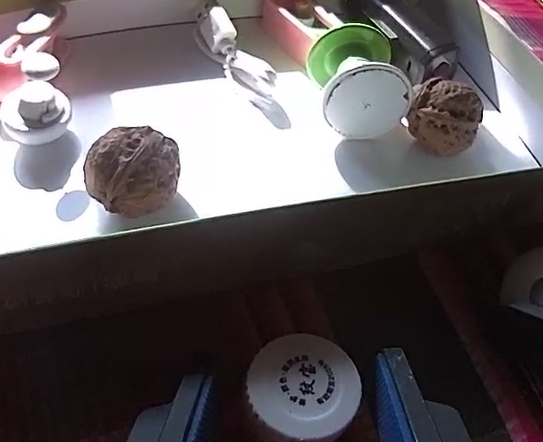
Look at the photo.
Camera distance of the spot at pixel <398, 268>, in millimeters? 156
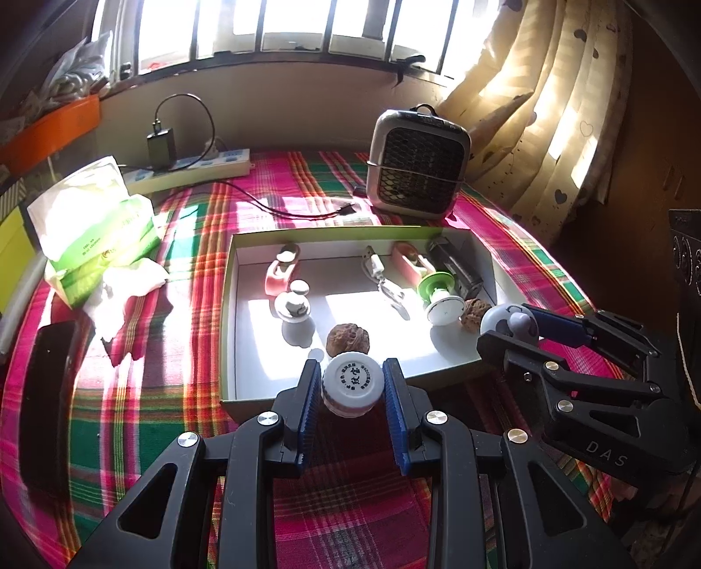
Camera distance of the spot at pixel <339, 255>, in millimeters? 256
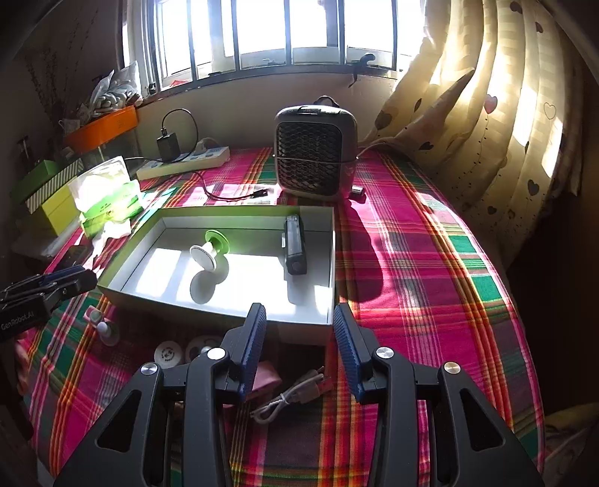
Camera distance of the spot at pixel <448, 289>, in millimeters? 204
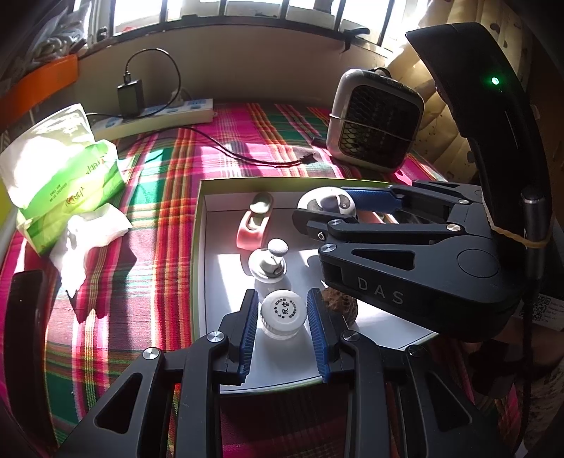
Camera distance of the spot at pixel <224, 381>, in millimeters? 65
